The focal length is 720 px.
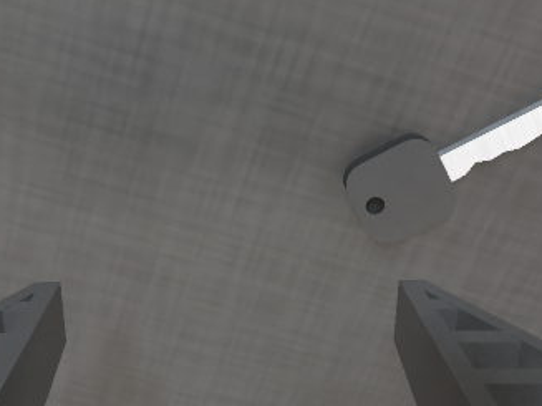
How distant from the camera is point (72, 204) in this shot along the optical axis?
15.1 cm

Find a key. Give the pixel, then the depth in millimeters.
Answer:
(431,173), 150 millimeters

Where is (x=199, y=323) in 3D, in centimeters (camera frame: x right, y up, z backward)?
(-1.7, -2.8, -16.5)

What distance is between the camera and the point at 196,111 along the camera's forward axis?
145 mm

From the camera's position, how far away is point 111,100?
0.142 meters

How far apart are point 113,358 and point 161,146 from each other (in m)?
0.054

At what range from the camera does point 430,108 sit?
14.8cm

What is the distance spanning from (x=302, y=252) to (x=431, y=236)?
28mm

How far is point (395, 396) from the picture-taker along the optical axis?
0.177m

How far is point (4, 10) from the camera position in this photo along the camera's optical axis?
0.134 metres

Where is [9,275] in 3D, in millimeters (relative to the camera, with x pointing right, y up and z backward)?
(-58, -16, -157)

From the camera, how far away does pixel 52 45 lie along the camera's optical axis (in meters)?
0.137

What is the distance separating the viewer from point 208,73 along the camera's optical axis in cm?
14.2
